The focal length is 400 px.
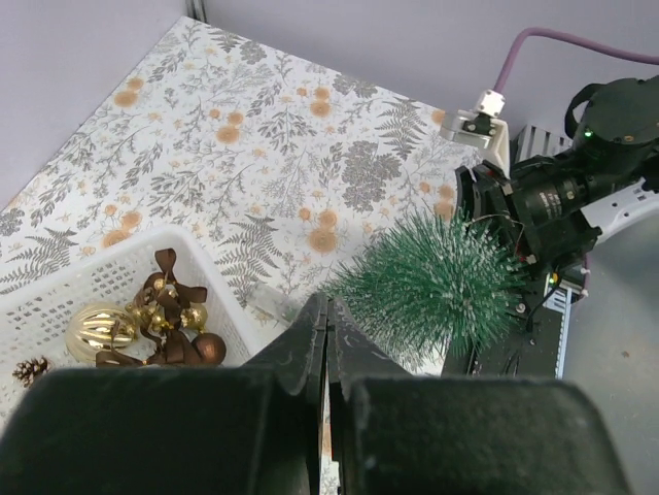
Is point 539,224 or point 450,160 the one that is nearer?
point 539,224

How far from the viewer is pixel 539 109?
0.775 m

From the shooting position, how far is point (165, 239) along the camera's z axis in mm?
513

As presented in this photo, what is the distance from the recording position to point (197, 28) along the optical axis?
0.826m

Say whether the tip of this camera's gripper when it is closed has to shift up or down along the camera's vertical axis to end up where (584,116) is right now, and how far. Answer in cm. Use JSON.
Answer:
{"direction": "up", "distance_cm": 12.3}

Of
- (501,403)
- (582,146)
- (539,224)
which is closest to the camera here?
(501,403)

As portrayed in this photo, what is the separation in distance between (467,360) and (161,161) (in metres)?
0.587

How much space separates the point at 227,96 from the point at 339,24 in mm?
257

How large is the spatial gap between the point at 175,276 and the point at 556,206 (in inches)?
17.77

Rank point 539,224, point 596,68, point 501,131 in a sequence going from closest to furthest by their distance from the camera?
point 501,131 → point 539,224 → point 596,68

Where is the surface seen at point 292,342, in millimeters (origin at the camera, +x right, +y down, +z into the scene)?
(-9, 22, 98)

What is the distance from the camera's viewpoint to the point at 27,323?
1.571 feet

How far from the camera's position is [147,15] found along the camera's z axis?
0.741 meters

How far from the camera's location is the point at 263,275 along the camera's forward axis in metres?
0.608

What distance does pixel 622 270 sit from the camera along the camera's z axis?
678 millimetres

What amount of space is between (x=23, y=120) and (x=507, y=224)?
0.671 meters

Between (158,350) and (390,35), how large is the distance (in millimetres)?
672

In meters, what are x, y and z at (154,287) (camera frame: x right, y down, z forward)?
(-0.215, 0.044, 0.489)

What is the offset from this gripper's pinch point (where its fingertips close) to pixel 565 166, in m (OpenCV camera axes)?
(0.216, -0.096, 0.213)

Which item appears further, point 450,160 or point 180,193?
point 450,160

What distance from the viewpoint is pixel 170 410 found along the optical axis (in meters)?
0.033

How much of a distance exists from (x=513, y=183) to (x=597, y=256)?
0.453 meters

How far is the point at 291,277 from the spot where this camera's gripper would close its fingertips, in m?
0.466

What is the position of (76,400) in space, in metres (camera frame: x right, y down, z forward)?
(-0.021, 0.012, 0.033)

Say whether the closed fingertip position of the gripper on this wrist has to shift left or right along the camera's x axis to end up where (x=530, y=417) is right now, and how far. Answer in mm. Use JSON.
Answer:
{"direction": "right", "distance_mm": 18}

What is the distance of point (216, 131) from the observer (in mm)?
716

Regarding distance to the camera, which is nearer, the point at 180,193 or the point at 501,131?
the point at 501,131
